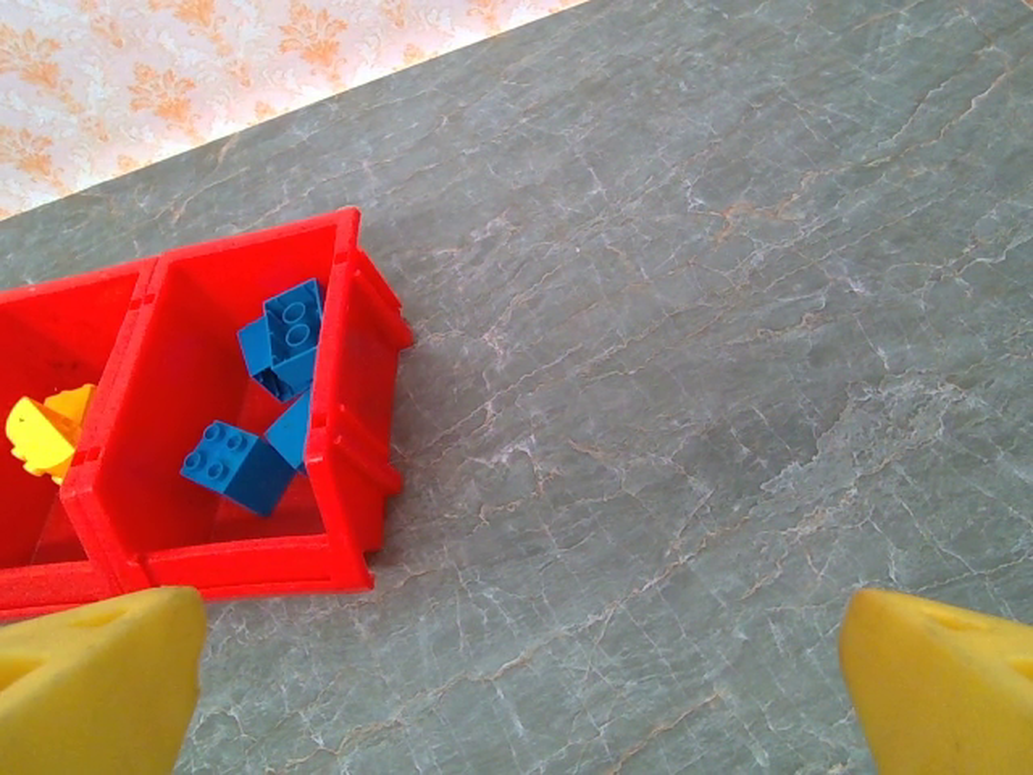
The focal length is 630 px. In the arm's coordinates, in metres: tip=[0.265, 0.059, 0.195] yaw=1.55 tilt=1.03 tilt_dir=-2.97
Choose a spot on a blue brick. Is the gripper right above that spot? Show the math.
Blue brick: pixel (234, 464)
Going straight down, the gripper lands at: (664, 710)
Offset right in the image ≈ -0.189 m
Offset up in the image ≈ 0.106 m
Image right, in the arm's axes = (cos(yaw), sin(yaw)) = (cos(1.55), sin(1.55)) = (0.021, 1.000)
Image up, in the arm's axes = (-sin(yaw), cos(yaw)) = (-1.000, 0.021)
Move = offset right × image right + offset up × image up = -0.189 × (0.021, 1.000) + 0.106 × (-1.000, 0.021) = (-0.110, -0.187) m
New position = tip + move = (0.265, 0.059) + (-0.110, -0.187) = (0.155, -0.128) m
Length of the move = √((-0.110)² + (-0.187)²) = 0.217 m
Lined up (within 0.02 m)? 0.217 ≥ 0.02, so no
